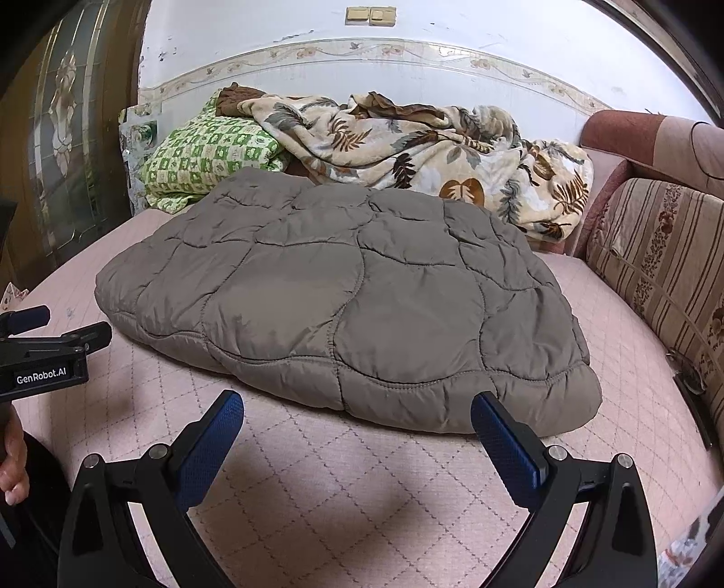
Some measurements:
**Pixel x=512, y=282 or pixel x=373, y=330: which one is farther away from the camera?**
pixel x=512, y=282

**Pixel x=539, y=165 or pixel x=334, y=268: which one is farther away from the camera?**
pixel x=539, y=165

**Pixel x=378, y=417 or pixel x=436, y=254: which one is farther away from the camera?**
pixel x=436, y=254

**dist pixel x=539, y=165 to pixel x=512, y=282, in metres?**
approximately 0.663 m

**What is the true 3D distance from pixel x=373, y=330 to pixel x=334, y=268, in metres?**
approximately 0.057 m

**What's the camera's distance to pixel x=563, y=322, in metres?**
approximately 0.180 m

